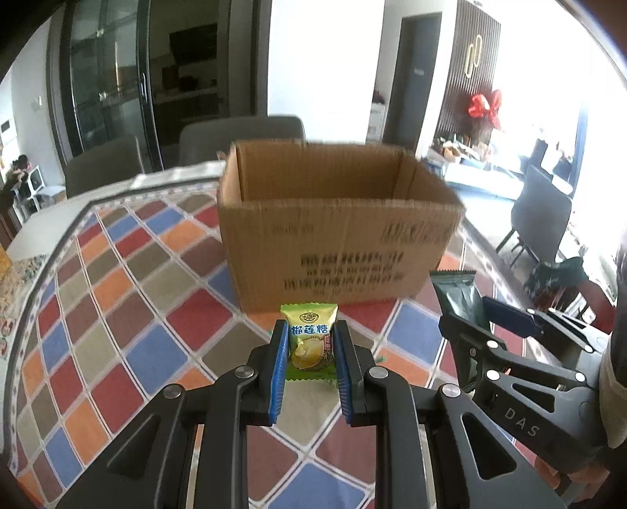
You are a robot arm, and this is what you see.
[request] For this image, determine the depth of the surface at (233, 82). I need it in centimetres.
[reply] 107.6 cm
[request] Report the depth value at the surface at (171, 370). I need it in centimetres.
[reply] 21.2 cm
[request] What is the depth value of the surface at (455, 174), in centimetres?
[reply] 191.6 cm
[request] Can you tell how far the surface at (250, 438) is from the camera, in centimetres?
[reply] 17.7 cm
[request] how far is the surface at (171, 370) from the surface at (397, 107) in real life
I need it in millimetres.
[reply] 3675 mm
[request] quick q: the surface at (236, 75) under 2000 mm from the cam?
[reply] Yes
